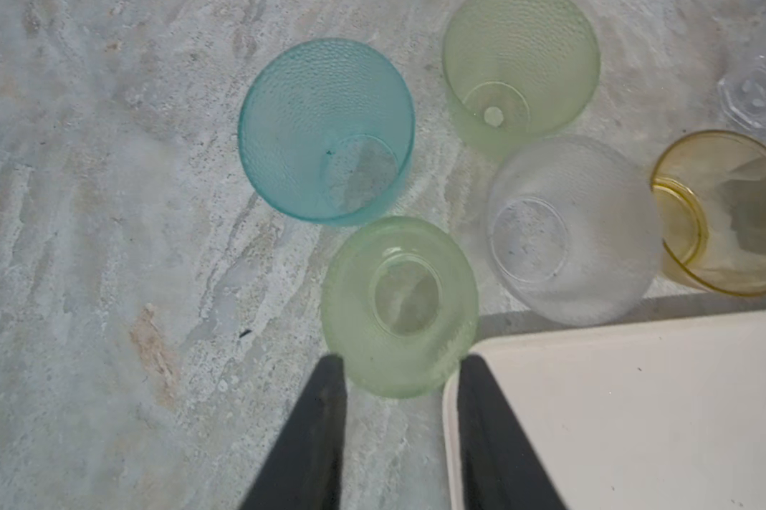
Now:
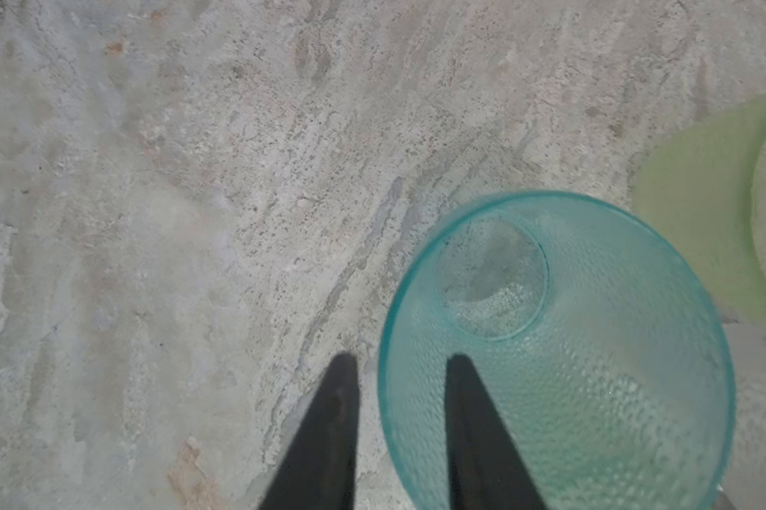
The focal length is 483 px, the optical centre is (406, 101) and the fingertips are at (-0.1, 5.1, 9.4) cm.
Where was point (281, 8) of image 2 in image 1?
[224, 15]
